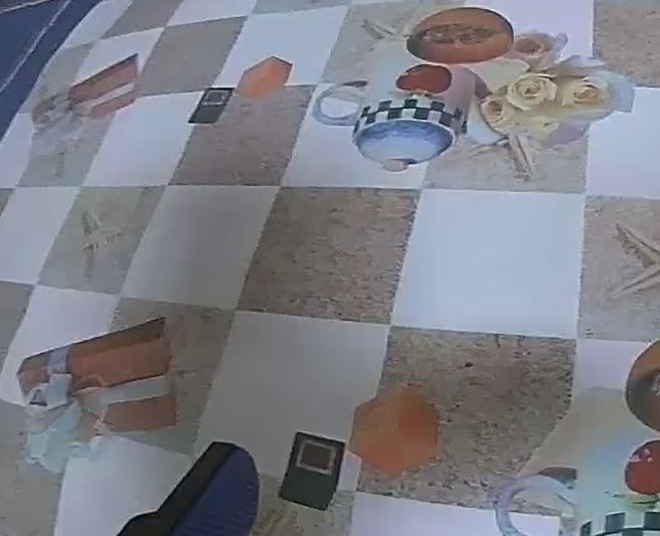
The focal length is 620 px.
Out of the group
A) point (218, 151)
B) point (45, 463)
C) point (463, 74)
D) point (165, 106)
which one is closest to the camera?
point (45, 463)

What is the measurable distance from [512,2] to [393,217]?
138mm

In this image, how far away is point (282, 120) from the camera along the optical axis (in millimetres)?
297

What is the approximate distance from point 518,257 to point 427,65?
117 millimetres

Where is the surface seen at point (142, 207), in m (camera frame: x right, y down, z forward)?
(-0.096, -0.029, 0.301)

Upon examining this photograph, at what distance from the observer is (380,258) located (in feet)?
0.781

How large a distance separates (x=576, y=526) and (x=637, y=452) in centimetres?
3.1

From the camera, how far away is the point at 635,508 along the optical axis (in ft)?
0.525

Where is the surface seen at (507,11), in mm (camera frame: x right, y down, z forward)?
(84, -130, 284)

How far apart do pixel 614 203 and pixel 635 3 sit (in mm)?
122

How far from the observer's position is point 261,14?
350 millimetres

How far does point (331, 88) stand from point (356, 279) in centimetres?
11.0

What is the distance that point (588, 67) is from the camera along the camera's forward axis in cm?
25.2

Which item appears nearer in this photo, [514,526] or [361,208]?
[514,526]

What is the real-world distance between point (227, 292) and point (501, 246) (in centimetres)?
11.3

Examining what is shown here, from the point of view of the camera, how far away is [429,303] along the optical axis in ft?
0.726

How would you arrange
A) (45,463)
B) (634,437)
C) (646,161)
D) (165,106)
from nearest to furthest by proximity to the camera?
(634,437) < (646,161) < (45,463) < (165,106)

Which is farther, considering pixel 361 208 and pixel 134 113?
pixel 134 113

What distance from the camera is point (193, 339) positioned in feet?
0.817

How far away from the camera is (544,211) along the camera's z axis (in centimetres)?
22.4

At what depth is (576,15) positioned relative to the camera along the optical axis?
267mm

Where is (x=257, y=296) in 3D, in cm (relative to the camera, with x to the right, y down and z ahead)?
(-3.0, 1.1, 24.9)

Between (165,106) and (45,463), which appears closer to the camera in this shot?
(45,463)
